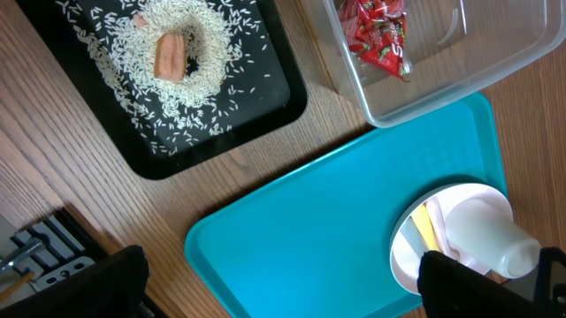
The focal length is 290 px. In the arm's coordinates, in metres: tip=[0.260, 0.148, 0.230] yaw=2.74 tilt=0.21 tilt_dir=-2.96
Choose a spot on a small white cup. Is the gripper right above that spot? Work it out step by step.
Small white cup: at (484, 234)
Going straight down, the gripper lands at: (246, 119)
Gap right in the image ≈ 0.287 m
Gap up in the image ≈ -0.142 m
Image right, in the arm's axes = (cos(yaw), sin(yaw)) = (cos(2.74), sin(2.74)) = (-0.920, 0.391)
Image up, in the arm's axes = (-sin(yaw), cos(yaw)) = (-0.391, -0.920)
Move = gap right × image right + gap up × image up = 0.287 × (-0.920, 0.391) + (-0.142) × (-0.391, -0.920) = (-0.209, 0.243) m
Goal = tip + move = (0.260, 0.148) + (-0.209, 0.243) = (0.051, 0.391) m
Length of the move = √((-0.209)² + 0.243²) = 0.321 m
Lined up (within 0.02 m)? 0.321 ≥ 0.02, so no
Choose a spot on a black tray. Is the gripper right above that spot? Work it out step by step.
Black tray: at (263, 114)
Going straight down, the gripper lands at: (246, 119)
Gap right in the image ≈ 0.019 m
Gap up in the image ≈ 0.005 m
Image right, in the arm's axes = (cos(yaw), sin(yaw)) = (cos(2.74), sin(2.74)) = (-0.920, 0.391)
Image up, in the arm's axes = (-sin(yaw), cos(yaw)) = (-0.391, -0.920)
Move = gap right × image right + gap up × image up = 0.019 × (-0.920, 0.391) + 0.005 × (-0.391, -0.920) = (-0.019, 0.003) m
Goal = tip + move = (0.260, 0.148) + (-0.019, 0.003) = (0.241, 0.151) m
Length of the move = √((-0.019)² + 0.003²) = 0.019 m
Lined up (within 0.02 m)? 0.019 < 0.02, so yes
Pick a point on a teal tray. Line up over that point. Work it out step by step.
Teal tray: at (287, 252)
Going straight down, the gripper lands at: (246, 119)
Gap right in the image ≈ 0.048 m
Gap up in the image ≈ -0.182 m
Image right, in the arm's axes = (cos(yaw), sin(yaw)) = (cos(2.74), sin(2.74)) = (-0.920, 0.391)
Image up, in the arm's axes = (-sin(yaw), cos(yaw)) = (-0.391, -0.920)
Move = gap right × image right + gap up × image up = 0.048 × (-0.920, 0.391) + (-0.182) × (-0.391, -0.920) = (0.027, 0.186) m
Goal = tip + move = (0.260, 0.148) + (0.027, 0.186) = (0.287, 0.334) m
Length of the move = √(0.027² + 0.186²) = 0.188 m
Lined up before moving (within 0.02 m)? 0.188 ≥ 0.02, so no
